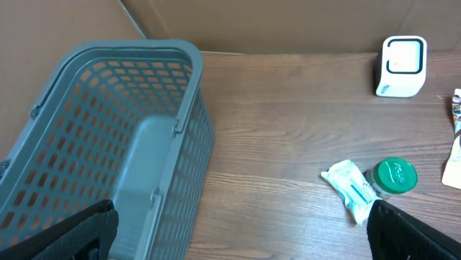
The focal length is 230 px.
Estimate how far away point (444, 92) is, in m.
0.560
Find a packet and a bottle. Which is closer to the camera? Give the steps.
Packet: pixel (343, 176), depth ≈ 51.8 cm
Bottle: pixel (391, 177), depth ≈ 43.1 cm
Comparison: 43.1 < 51.8
Answer: bottle
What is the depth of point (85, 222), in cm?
7.7
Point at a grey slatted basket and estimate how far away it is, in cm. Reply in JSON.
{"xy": [114, 143], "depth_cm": 58.9}
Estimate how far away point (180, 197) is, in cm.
40.5
